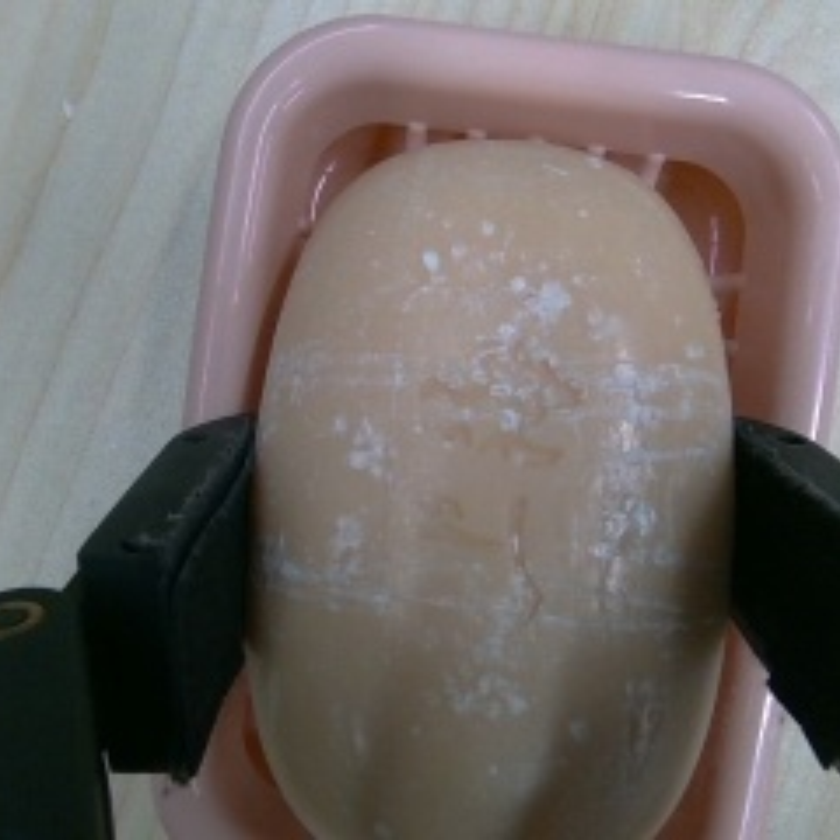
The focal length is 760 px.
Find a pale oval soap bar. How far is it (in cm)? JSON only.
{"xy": [495, 442], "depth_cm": 7.4}
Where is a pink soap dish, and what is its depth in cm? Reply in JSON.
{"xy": [376, 85], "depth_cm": 10.7}
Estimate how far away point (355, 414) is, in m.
0.08
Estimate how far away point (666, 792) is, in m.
0.08
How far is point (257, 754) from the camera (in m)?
0.10
